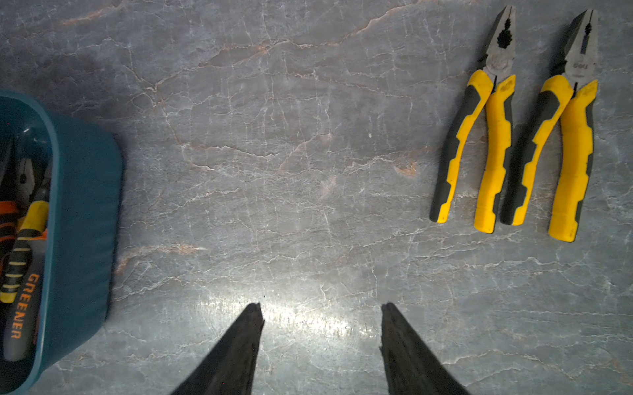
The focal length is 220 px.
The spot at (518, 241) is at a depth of 20 cm.
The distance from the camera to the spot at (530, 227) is 20 cm.
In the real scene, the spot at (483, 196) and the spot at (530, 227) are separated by 5 cm, point to point.
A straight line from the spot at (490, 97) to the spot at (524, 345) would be 21 cm long.
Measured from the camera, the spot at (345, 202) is 22 cm away.
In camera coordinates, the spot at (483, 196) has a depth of 19 cm.
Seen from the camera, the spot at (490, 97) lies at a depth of 19 cm.
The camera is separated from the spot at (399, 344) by 7 cm.
